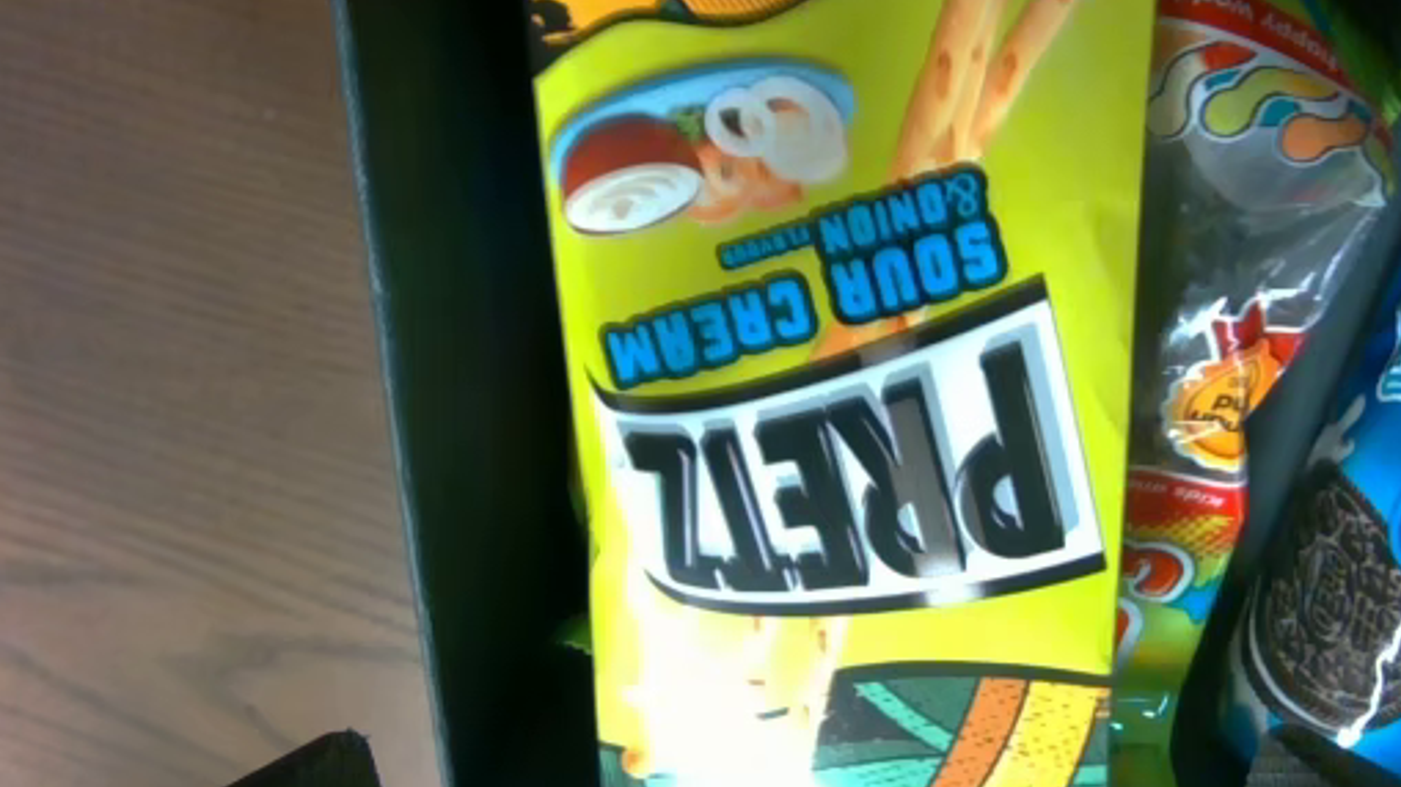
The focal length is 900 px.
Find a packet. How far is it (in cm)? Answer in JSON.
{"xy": [843, 149], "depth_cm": 11.6}
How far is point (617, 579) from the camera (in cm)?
14.1
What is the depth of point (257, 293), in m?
0.204
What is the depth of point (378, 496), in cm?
22.7
